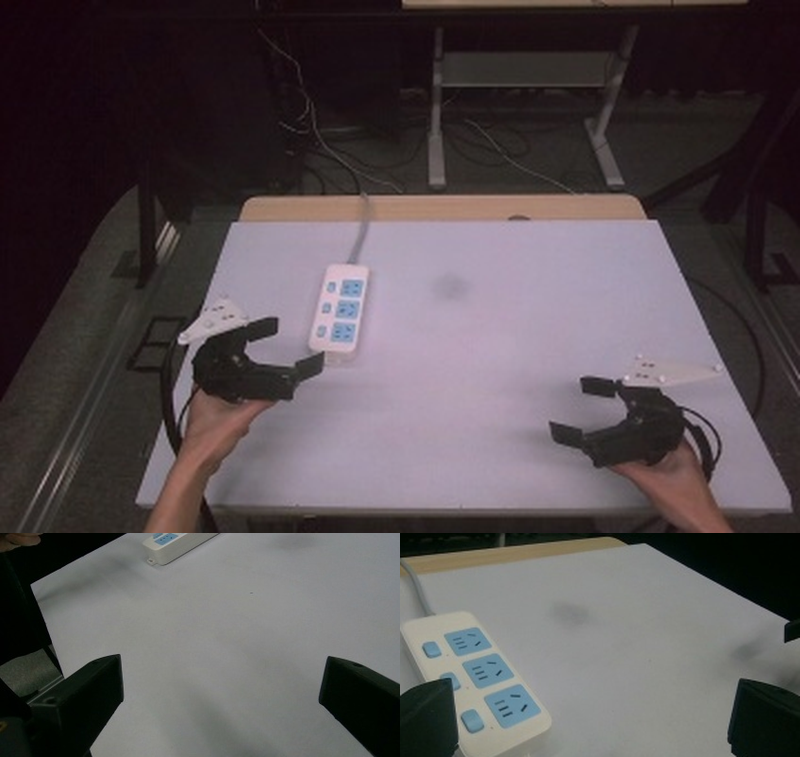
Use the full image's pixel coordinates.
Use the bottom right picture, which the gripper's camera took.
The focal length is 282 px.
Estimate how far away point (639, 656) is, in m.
0.35
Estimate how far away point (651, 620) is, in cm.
42.0
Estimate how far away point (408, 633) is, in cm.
25.3
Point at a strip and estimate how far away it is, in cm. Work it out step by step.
Location: (474, 689)
Edge pixels: (420, 678), (494, 643)
Span in the image = √((494 − 420)² + (678 − 643)²) = 82 px
True span ≈ 7.0 cm
Depth = focal length × true span ÷ span in the image = 282 × 7.0 ÷ 82 = 24.1 cm
